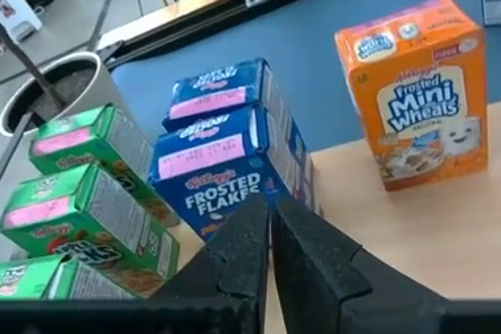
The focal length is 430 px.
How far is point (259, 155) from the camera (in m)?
0.229
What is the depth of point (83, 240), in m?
0.287
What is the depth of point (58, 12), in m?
3.862
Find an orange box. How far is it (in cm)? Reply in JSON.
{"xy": [413, 53], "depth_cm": 23.3}
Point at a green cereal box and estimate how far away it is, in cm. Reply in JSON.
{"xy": [74, 217], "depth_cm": 26.7}
